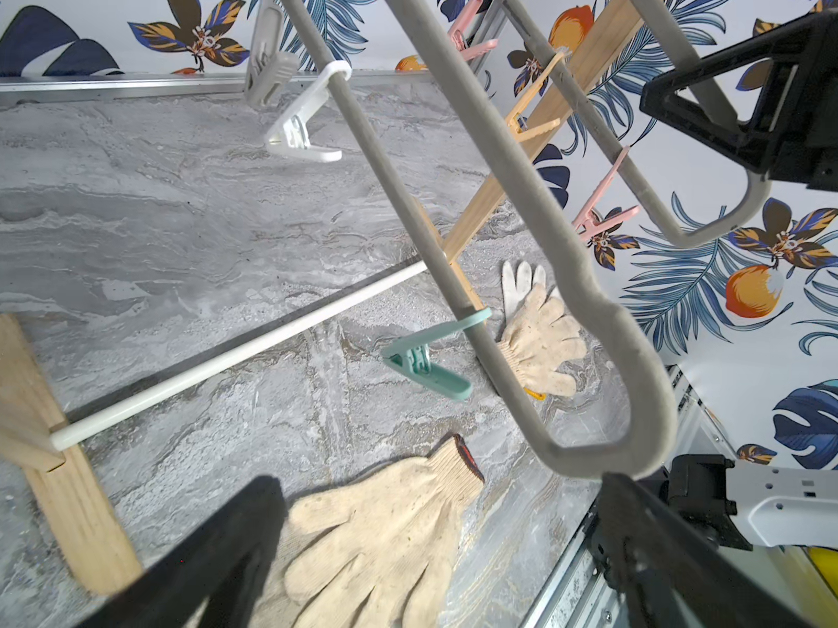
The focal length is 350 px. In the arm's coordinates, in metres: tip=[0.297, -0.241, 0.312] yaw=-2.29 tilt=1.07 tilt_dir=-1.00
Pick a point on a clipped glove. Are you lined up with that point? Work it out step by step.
Clipped glove: at (394, 515)
Where the gripper would land, going straight down: (299, 511)
Gap right in the picture ≈ 0.090 m
Gap up in the picture ≈ -0.004 m
Picture right, in the arm's axes = (cos(yaw), sin(yaw)) = (cos(-2.29), sin(-2.29)) = (-0.659, -0.752)
Picture up, in the arm's axes = (-sin(yaw), cos(yaw)) = (0.752, -0.659)
Move = gap right * picture right + gap up * picture up = 0.090 * (-0.659, -0.752) + (-0.004) * (0.752, -0.659) = (-0.062, -0.065) m
New position = tip + move = (0.297, -0.241) + (-0.062, -0.065) = (0.235, -0.306) m
Length of the move = sqrt((-0.062)^2 + (-0.065)^2) = 0.090 m
Lined up (within 0.02 m)? 0.090 >= 0.02, so no
